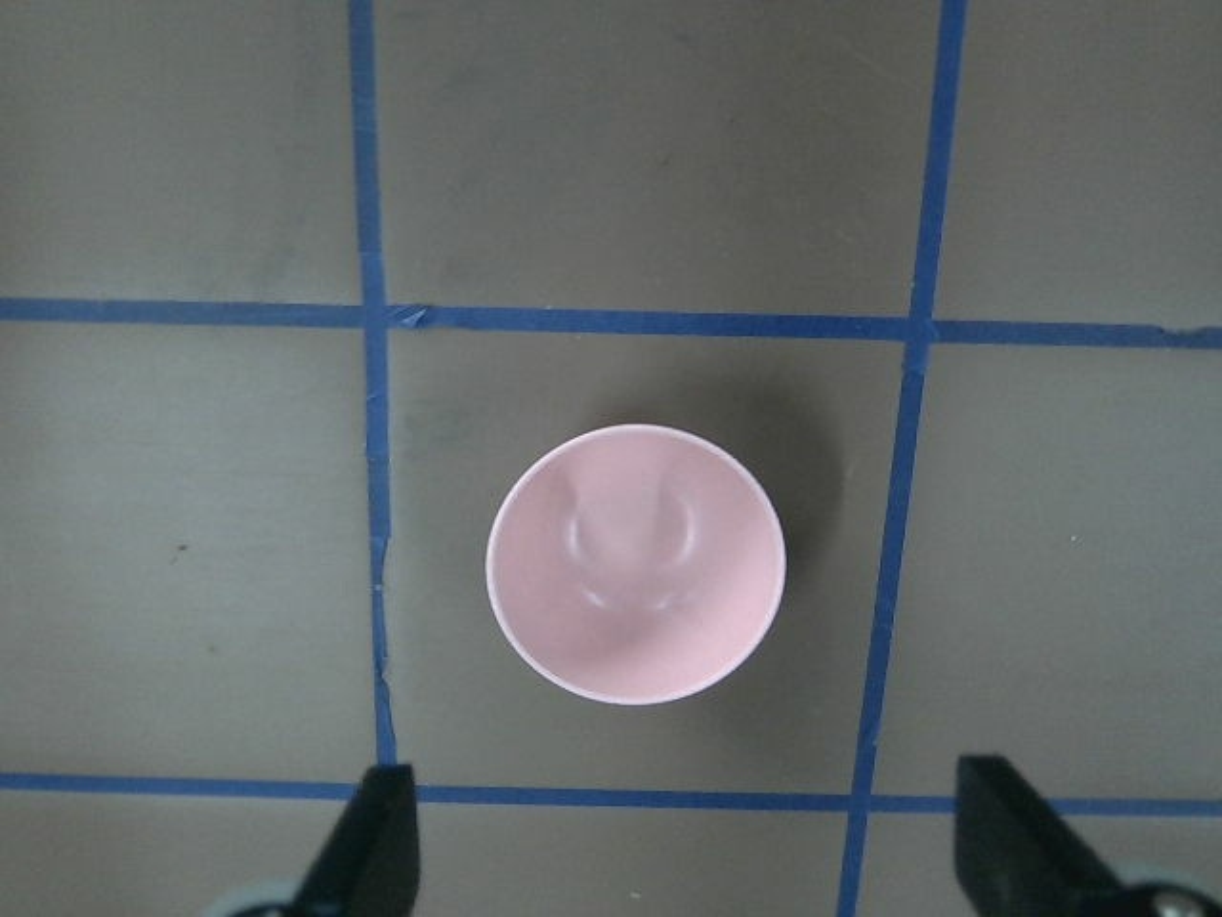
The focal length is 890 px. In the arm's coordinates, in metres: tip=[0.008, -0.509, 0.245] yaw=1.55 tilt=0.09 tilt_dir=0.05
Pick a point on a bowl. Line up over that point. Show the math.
Bowl: at (638, 545)
Where the gripper would land: (642, 486)
Offset right in the image ≈ -0.001 m
Offset up in the image ≈ -0.028 m
Image right, in the arm's axes = (cos(yaw), sin(yaw)) = (cos(1.55), sin(1.55)) = (0.021, 1.000)
Image up, in the arm's axes = (-sin(yaw), cos(yaw)) = (-1.000, 0.021)
Move = offset right × image right + offset up × image up = -0.001 × (0.021, 1.000) + (-0.028) × (-1.000, 0.021) = (0.028, -0.002) m
Target = tip + move = (0.008, -0.509) + (0.028, -0.002) = (0.036, -0.511) m
Distance to move = √(0.028² + (-0.002)²) = 0.028 m
Already lined up (within 0.02 m)? 0.028 ≥ 0.02, so no
